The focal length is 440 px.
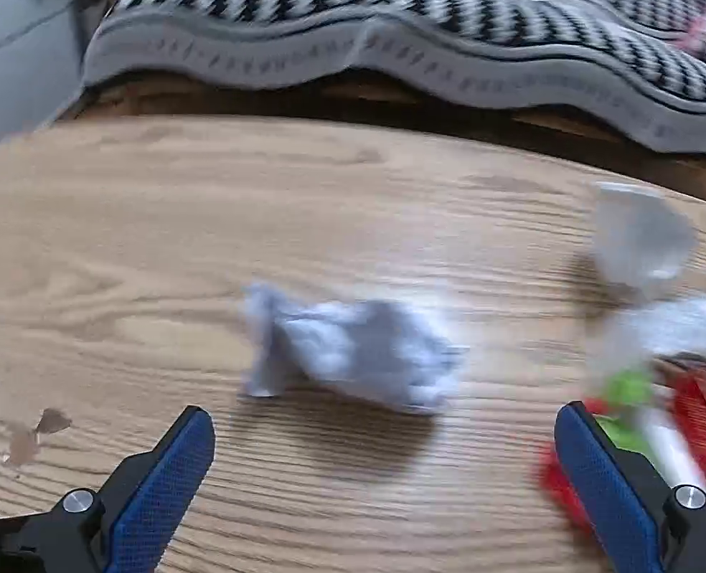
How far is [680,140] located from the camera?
70.8cm

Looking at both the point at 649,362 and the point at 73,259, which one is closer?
the point at 649,362

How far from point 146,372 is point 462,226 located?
201 mm

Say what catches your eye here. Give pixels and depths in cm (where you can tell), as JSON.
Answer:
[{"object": "black-and-white throw", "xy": [450, 8], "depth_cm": 65.6}, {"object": "clear plastic cup", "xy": [640, 242]}, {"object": "crumpled grey-white paper wad", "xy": [352, 356], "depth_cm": 15.5}]

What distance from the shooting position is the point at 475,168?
1.046 ft

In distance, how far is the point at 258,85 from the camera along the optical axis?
0.749 m

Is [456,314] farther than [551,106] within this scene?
No

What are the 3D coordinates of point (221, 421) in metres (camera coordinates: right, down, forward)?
(-0.057, 0.057, 0.177)

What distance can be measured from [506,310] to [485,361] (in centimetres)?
3.8

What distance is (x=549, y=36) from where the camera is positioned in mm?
653

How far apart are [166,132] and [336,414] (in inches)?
11.12

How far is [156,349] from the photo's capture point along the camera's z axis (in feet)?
0.650

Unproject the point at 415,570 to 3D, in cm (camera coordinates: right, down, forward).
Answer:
(2.2, 10.6, 13.9)

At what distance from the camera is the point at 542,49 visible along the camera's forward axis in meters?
0.656

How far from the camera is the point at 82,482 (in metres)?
0.149

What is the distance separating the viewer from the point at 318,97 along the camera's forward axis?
29.96 inches

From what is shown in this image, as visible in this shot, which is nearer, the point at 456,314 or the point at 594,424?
the point at 594,424

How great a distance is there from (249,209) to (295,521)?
0.186 m
